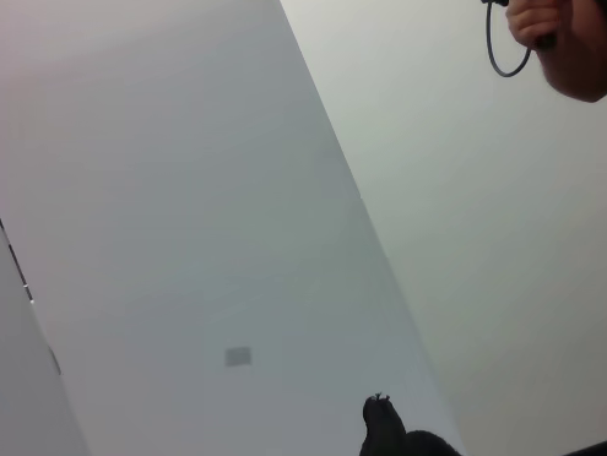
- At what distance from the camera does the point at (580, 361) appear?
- 181.2 cm from the camera.
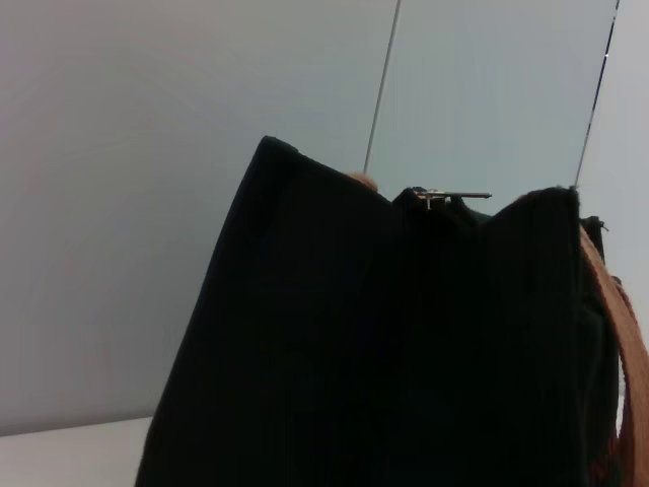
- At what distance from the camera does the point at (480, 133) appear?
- 74.4 cm from the camera.
